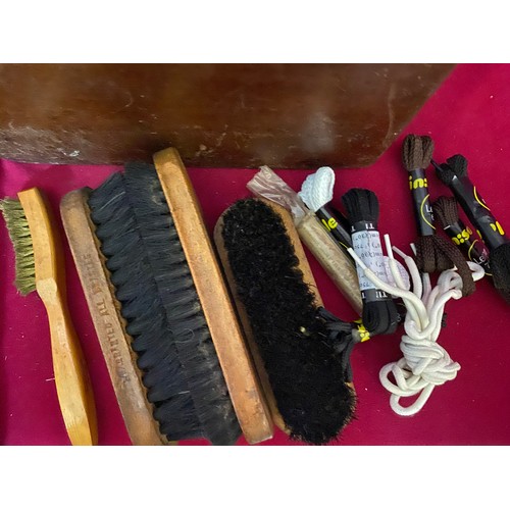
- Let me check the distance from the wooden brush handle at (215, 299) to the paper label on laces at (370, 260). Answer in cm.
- 9.6 cm.
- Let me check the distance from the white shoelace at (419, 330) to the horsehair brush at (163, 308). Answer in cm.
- 15.2 cm.
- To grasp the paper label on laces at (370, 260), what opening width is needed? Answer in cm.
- 1.7 cm.
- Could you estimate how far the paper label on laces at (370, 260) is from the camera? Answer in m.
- 0.488 m.
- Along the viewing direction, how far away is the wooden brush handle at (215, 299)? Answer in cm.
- 47.0 cm.
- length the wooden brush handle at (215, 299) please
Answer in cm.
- 17.6 cm.
